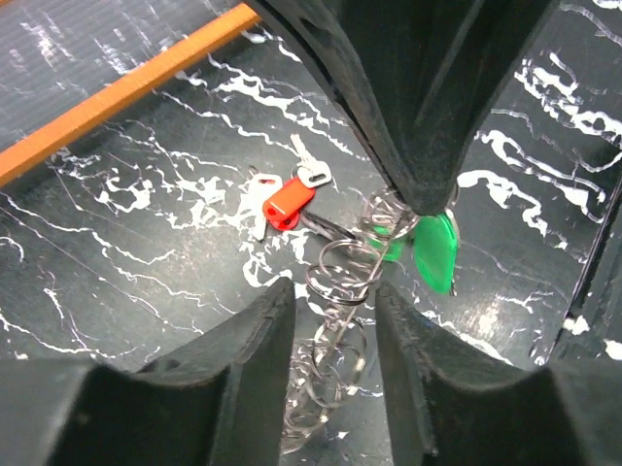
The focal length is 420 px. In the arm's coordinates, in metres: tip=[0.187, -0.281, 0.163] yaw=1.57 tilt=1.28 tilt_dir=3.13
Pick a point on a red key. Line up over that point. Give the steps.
Red key: at (286, 203)
Going straight down, the gripper lands at: (330, 347)
Offset right in the picture ≈ -0.035 m
Offset up in the picture ≈ 0.103 m
Picture right, in the arm's axes = (cos(yaw), sin(yaw)) = (cos(1.57), sin(1.57)) = (0.001, 1.000)
Picture up, in the arm's axes = (-sin(yaw), cos(yaw)) = (-1.000, 0.001)
Move = offset right × picture right + offset up × picture up = -0.035 × (0.001, 1.000) + 0.103 × (-1.000, 0.001) = (-0.103, -0.035) m
Target = tip + move = (0.187, -0.281) + (-0.103, -0.035) = (0.084, -0.316) m
Length of the move = √((-0.103)² + (-0.035)²) = 0.109 m
Already lined up (within 0.02 m)? 0.109 ≥ 0.02, so no
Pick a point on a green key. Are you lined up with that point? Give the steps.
Green key: at (434, 232)
Going straight down, the gripper lands at: (330, 347)
Offset right in the picture ≈ 0.036 m
Offset up in the picture ≈ 0.019 m
Picture right, in the arm's axes = (cos(yaw), sin(yaw)) = (cos(1.57), sin(1.57)) = (0.001, 1.000)
Picture up, in the arm's axes = (-sin(yaw), cos(yaw)) = (-1.000, 0.001)
Move = offset right × picture right + offset up × picture up = 0.036 × (0.001, 1.000) + 0.019 × (-1.000, 0.001) = (-0.019, 0.036) m
Target = tip + move = (0.187, -0.281) + (-0.019, 0.036) = (0.168, -0.245) m
Length of the move = √((-0.019)² + 0.036²) = 0.041 m
Lined up (within 0.02 m)? 0.041 ≥ 0.02, so no
